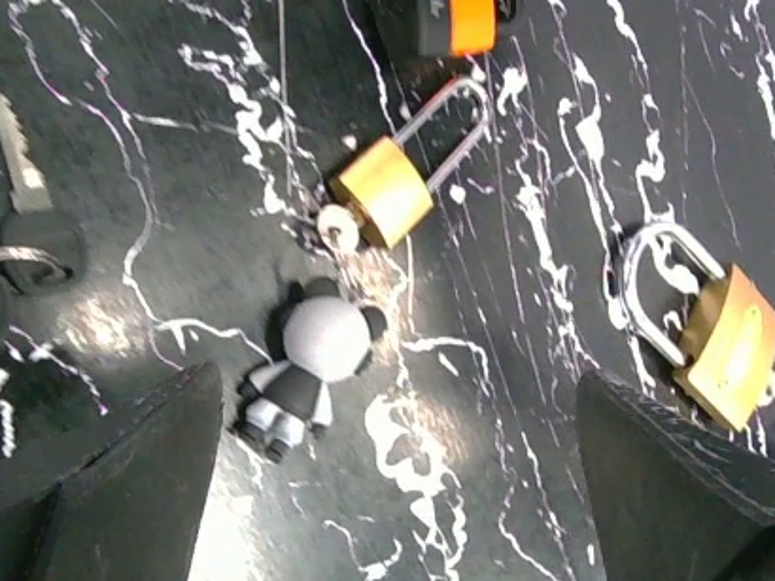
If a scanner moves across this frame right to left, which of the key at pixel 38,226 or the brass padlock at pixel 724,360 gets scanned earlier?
the brass padlock
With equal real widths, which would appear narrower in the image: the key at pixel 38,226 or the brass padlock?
the brass padlock
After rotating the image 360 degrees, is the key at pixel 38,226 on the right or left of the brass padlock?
left
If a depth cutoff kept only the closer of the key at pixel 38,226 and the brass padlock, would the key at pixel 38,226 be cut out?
no
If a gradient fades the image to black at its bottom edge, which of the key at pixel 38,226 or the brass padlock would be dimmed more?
the brass padlock
